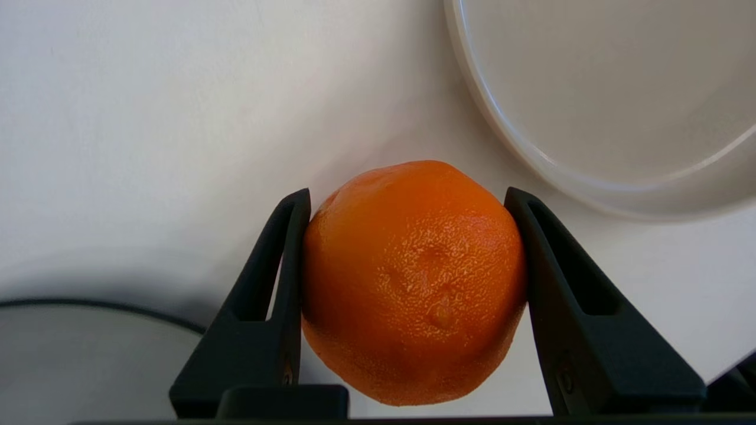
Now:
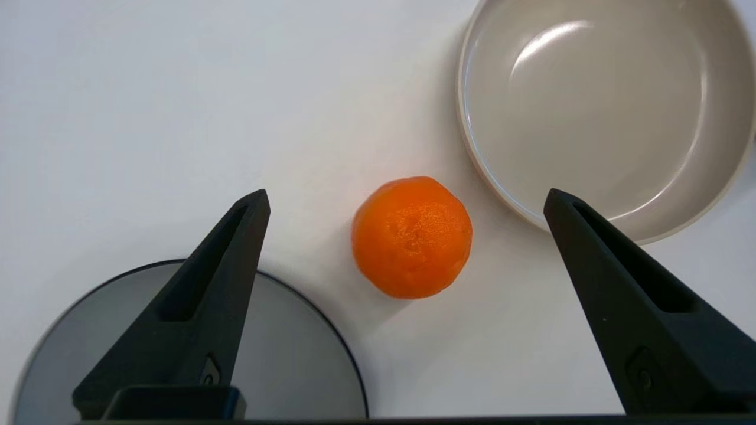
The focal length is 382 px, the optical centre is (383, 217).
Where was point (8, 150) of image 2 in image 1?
out of view
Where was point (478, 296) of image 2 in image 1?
hidden
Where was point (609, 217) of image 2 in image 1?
[671, 164]
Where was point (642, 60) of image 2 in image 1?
out of view
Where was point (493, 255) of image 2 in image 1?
hidden
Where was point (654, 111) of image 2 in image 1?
out of view
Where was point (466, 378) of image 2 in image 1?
hidden
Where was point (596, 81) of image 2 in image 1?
out of view
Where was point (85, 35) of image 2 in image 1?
out of view
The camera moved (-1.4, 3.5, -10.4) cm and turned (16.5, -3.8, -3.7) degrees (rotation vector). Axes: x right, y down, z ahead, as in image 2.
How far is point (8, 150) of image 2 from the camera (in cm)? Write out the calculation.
In image 1: out of view, so can't triangulate
Depth by eye: about 25.3 cm
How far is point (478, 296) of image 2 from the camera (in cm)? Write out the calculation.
In image 1: hidden, so can't triangulate
Depth by eye: about 27.6 cm
